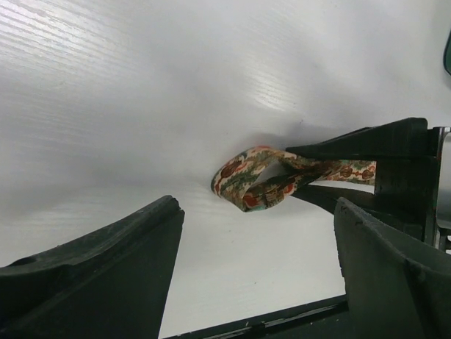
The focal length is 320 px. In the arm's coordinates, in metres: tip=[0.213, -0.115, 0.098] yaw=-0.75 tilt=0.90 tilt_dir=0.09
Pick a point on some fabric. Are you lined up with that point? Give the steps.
Fabric: at (254, 195)
Going straight down, the gripper lands at: (174, 162)
Gap right in the picture ≈ 0.051 m
Gap up in the picture ≈ -0.030 m
Picture right, in the arm's axes = (cos(yaw), sin(yaw)) = (cos(-0.75), sin(-0.75)) = (0.732, -0.682)
Picture up, in the arm's axes = (-sin(yaw), cos(yaw)) = (0.682, 0.732)
Move = gap right × picture right + gap up × picture up = 0.051 × (0.732, -0.682) + (-0.030) × (0.682, 0.732) = (0.017, -0.057) m
Goal = tip + move = (0.213, -0.115) + (0.017, -0.057) = (0.230, -0.172) m
Length of the move = √(0.017² + (-0.057)²) = 0.059 m
Lined up (within 0.02 m)? 0.059 ≥ 0.02, so no
